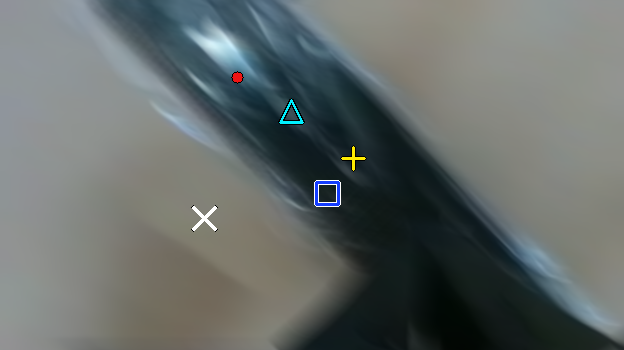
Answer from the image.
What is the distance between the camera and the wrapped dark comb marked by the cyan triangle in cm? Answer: approximately 10.1 centimetres
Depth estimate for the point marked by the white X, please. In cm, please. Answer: approximately 10.5 centimetres
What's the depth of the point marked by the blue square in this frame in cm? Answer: approximately 10.3 centimetres
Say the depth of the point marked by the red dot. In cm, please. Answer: approximately 10.1 centimetres
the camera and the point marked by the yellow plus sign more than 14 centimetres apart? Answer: no
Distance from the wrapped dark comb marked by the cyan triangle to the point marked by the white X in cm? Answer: approximately 2.7 centimetres
